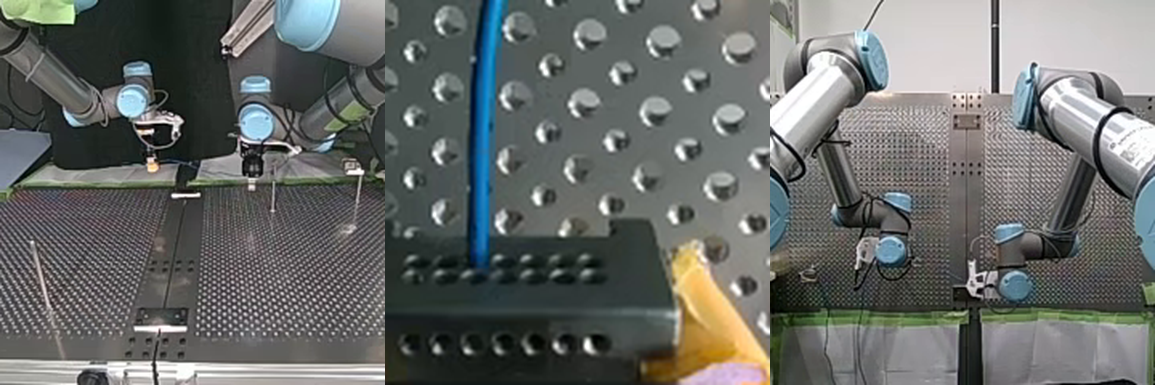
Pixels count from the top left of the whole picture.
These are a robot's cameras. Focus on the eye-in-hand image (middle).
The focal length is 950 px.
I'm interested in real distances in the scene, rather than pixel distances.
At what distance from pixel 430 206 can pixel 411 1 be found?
64 millimetres

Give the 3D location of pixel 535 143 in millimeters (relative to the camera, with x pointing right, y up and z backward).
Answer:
(-12, 14, -275)

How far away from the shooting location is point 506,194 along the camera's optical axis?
0.283 meters

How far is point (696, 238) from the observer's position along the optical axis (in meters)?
0.280

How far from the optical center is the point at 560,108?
270mm

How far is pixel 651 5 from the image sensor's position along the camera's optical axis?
25.5 cm

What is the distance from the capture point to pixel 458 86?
272 millimetres

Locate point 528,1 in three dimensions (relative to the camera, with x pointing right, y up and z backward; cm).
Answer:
(-1.3, 5.2, -25.9)

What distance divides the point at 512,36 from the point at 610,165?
0.153 ft

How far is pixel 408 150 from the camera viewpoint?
0.926 ft

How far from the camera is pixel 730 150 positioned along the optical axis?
26.8 centimetres

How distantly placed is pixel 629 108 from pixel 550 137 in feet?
0.082

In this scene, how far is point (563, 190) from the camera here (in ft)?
0.918
